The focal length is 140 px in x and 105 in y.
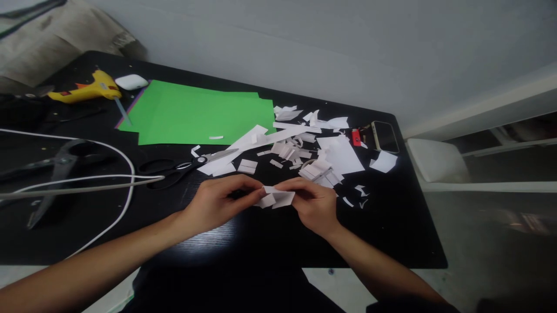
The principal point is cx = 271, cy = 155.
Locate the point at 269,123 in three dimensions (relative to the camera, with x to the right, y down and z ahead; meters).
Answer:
(-0.006, -0.119, 0.387)

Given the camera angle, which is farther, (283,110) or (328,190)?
(283,110)

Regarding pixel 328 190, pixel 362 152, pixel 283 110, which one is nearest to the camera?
pixel 328 190

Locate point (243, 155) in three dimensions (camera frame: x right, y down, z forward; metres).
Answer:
(-0.066, 0.001, 0.327)

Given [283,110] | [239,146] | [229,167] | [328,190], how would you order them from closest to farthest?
[328,190]
[229,167]
[239,146]
[283,110]

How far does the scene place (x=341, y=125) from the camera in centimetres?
42.7

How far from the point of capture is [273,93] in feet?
1.415

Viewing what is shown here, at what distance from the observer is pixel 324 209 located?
0.211 meters

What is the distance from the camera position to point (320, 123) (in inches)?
16.36

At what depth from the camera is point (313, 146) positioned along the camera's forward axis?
0.385 metres

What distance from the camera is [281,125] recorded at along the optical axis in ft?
1.279

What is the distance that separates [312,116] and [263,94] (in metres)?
0.174

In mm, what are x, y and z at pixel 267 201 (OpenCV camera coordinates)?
(-6, 89, 202)

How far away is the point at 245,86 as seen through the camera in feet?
1.388

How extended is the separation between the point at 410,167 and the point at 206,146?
1.895ft

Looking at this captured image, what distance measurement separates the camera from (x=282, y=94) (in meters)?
0.437

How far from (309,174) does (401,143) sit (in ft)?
1.288

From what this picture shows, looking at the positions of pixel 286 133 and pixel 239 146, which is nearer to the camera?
pixel 239 146

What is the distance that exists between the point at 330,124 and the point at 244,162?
12.09 inches

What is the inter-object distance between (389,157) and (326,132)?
0.650 ft

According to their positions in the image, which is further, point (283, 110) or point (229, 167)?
point (283, 110)

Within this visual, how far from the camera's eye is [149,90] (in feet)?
1.174

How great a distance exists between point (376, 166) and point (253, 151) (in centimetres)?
35.1
